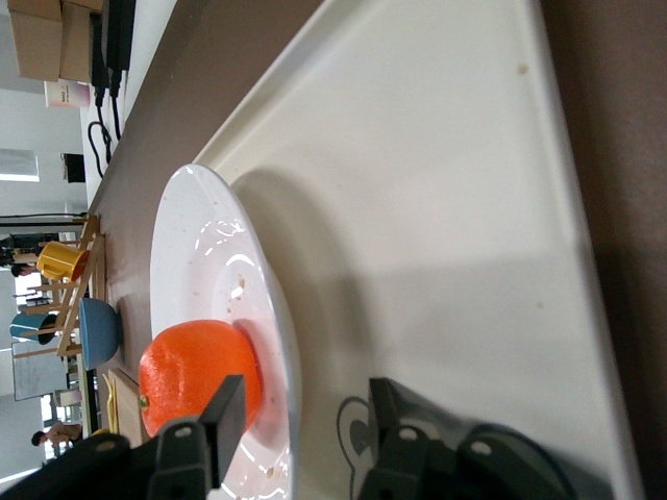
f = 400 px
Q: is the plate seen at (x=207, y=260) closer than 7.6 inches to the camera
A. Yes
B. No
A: B
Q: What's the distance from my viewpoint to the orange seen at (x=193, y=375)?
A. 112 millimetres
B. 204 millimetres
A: B
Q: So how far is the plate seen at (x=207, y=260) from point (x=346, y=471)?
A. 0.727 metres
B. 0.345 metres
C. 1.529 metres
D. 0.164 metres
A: D
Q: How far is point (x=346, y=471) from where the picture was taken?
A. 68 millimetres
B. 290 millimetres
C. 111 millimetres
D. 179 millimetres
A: D
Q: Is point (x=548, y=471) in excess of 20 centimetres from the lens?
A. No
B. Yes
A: A
